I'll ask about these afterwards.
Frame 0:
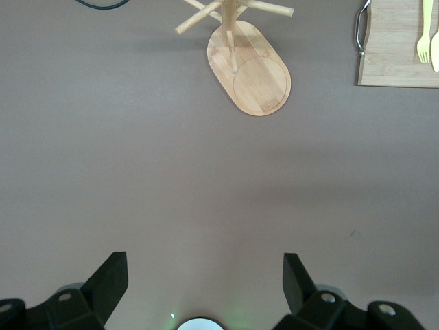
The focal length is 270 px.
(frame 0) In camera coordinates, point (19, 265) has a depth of 69.5 centimetres.
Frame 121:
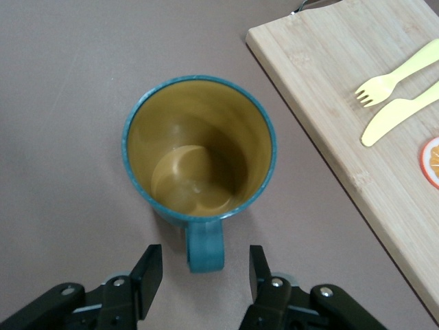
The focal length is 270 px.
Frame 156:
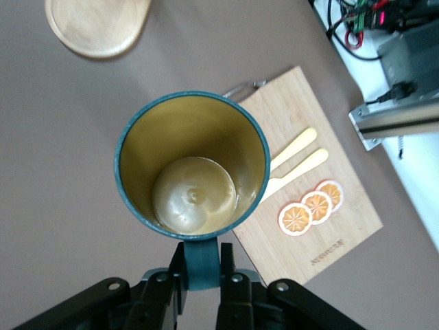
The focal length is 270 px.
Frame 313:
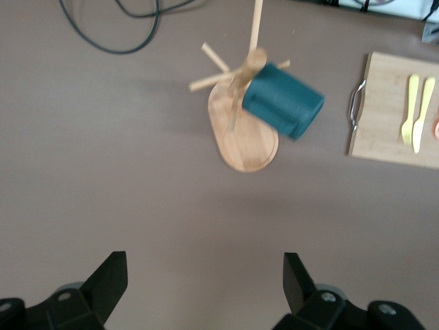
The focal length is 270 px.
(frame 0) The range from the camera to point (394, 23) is 56.1 centimetres.
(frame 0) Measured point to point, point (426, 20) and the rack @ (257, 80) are 36.7 centimetres apart.
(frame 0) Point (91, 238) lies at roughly 67.8 centimetres from the camera.
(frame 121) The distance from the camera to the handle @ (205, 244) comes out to 13.5 centimetres.
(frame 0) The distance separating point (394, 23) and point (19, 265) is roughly 106.8 centimetres.
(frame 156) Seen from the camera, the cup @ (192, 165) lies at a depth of 22.2 centimetres.
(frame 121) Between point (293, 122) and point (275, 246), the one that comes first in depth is point (275, 246).
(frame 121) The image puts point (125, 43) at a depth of 26.9 centimetres.
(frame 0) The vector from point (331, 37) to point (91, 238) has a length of 75.0 centimetres.
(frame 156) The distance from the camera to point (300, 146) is 44.5 centimetres.
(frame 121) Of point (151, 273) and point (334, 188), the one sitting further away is point (334, 188).
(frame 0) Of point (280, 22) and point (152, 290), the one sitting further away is point (152, 290).
